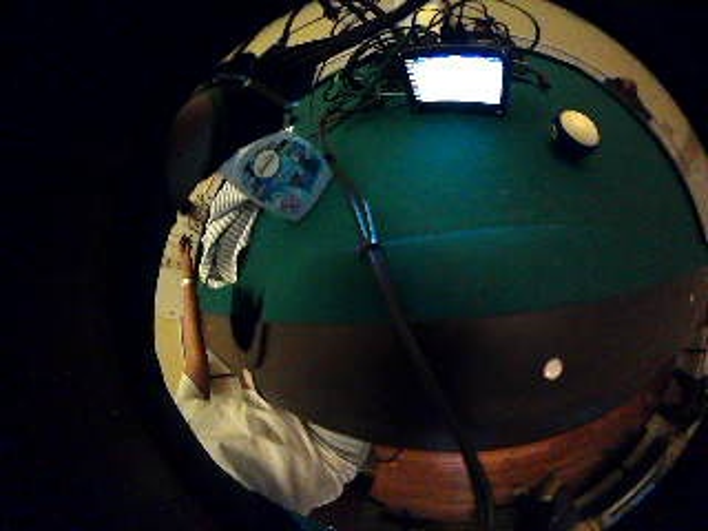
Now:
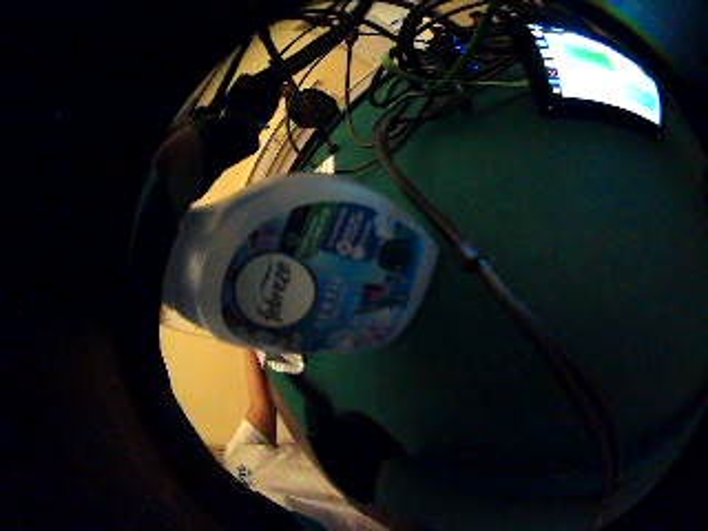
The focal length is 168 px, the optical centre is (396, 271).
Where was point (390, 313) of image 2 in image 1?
[301, 193]
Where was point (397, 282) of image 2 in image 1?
[307, 177]
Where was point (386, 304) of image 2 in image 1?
[300, 185]
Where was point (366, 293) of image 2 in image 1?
[294, 176]
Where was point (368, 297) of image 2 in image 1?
[294, 179]
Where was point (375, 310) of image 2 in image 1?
[295, 187]
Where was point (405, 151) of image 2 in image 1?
[336, 131]
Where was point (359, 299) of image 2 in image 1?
[291, 179]
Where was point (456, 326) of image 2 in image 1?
[335, 206]
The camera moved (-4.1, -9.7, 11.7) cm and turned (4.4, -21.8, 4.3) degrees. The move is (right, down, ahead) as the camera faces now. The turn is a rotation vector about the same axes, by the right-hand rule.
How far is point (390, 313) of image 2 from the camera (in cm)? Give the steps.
In image 1: (301, 193)
Lens distortion: too large to triangulate
Depth ~ 9.2 cm
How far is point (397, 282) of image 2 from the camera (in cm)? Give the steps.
In image 1: (307, 177)
Lens distortion: too large to triangulate
Depth ~ 8.6 cm
